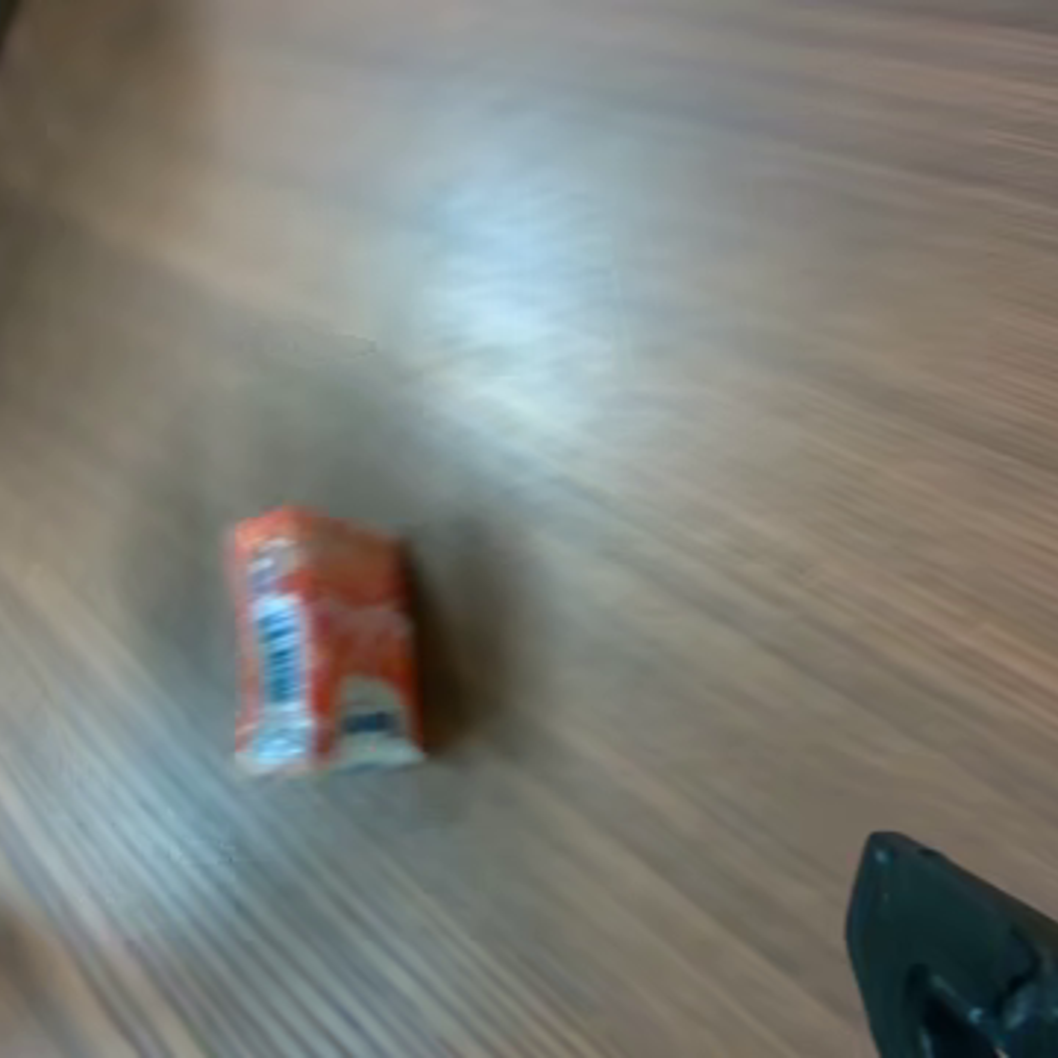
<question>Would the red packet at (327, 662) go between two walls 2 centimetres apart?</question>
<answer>No.</answer>
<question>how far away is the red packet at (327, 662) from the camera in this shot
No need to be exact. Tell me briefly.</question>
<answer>It's 26 centimetres away.</answer>
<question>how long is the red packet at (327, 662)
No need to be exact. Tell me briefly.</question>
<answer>My estimate is 7 centimetres.</answer>
